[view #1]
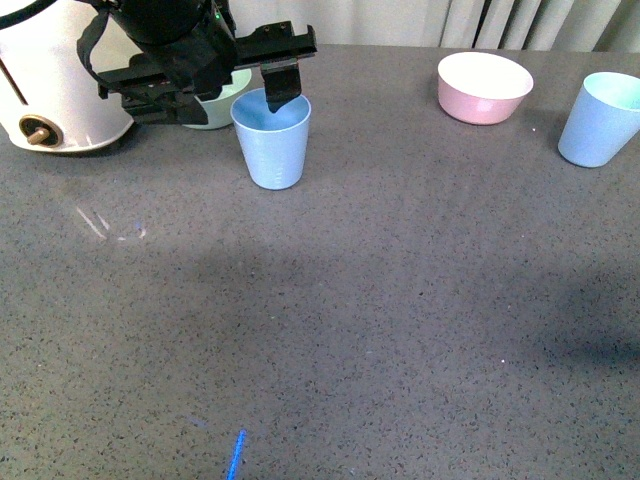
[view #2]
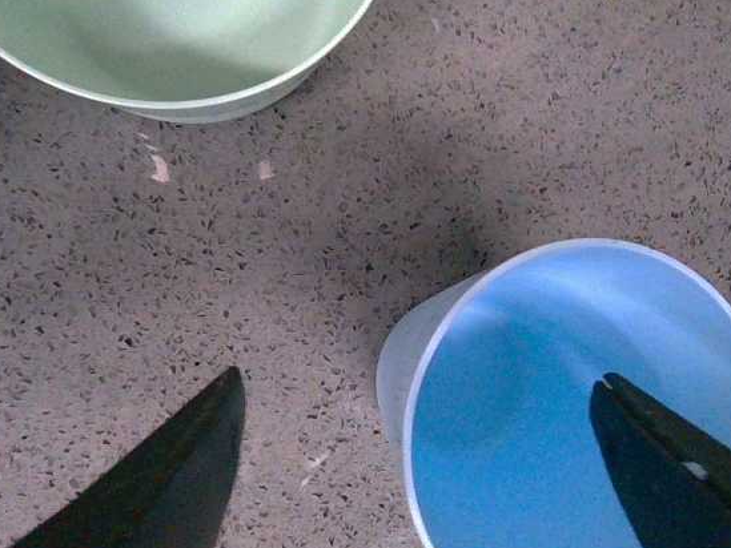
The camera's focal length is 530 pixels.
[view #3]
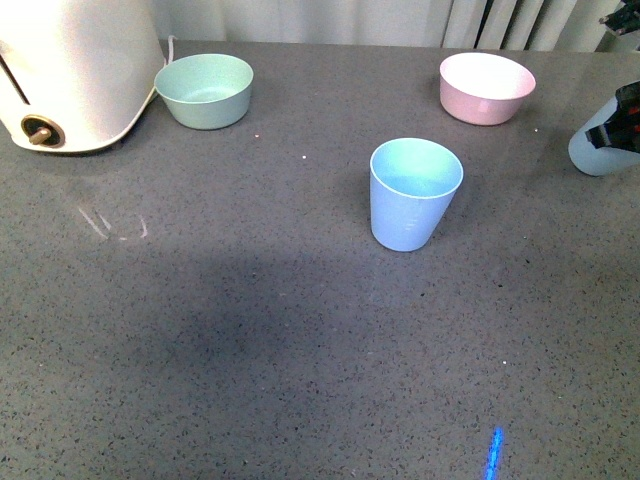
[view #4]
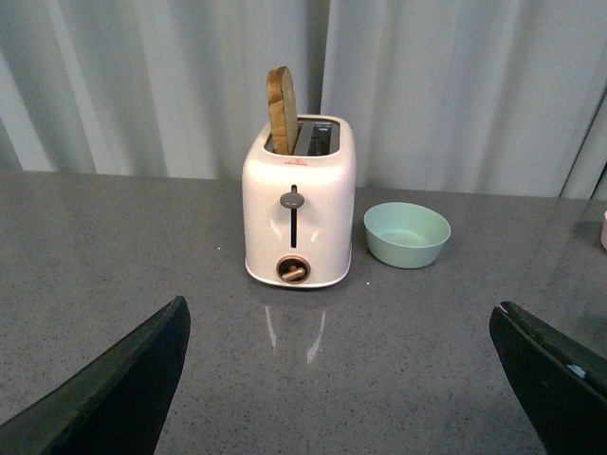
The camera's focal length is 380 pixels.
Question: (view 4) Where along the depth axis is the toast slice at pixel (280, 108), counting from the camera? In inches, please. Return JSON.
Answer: {"result_in": 16.7}

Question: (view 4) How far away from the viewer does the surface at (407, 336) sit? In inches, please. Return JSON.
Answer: {"result_in": 16.2}

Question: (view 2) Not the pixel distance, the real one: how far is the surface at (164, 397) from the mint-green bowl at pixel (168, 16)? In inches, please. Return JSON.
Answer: {"result_in": 4.7}

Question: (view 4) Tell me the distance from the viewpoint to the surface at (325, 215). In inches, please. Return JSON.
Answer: {"result_in": 15.8}

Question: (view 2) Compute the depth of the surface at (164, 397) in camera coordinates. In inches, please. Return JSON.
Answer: {"result_in": 6.4}

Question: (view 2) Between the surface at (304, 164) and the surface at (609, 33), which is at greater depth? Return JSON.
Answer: {"result": "surface at (609, 33)"}

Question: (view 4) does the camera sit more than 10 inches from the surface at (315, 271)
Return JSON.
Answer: {"result": true}

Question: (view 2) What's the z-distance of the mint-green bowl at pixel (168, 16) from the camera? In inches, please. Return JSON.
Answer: {"result_in": 6.6}

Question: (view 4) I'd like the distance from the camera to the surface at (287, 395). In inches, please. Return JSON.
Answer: {"result_in": 13.6}

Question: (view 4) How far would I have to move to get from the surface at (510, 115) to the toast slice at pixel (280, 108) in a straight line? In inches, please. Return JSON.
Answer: {"result_in": 17.7}

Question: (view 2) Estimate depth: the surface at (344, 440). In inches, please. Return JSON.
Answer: {"result_in": 6.7}

